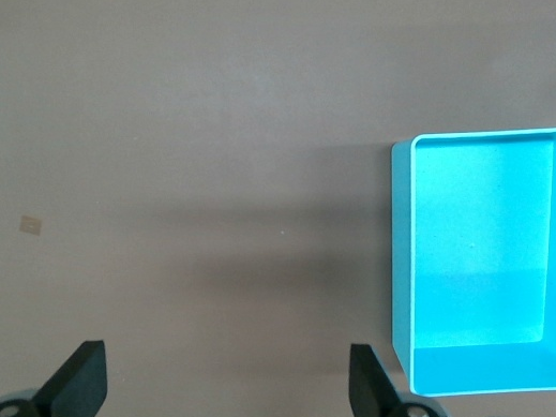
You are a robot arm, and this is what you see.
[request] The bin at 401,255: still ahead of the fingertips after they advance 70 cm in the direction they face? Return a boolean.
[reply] False
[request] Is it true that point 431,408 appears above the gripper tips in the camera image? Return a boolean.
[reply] False
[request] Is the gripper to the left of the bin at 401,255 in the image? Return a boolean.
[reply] True
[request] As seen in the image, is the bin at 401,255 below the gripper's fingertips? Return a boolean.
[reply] False
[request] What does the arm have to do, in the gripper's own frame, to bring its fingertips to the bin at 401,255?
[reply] 19.7 cm right, 5.1 cm down, 36.5 cm forward
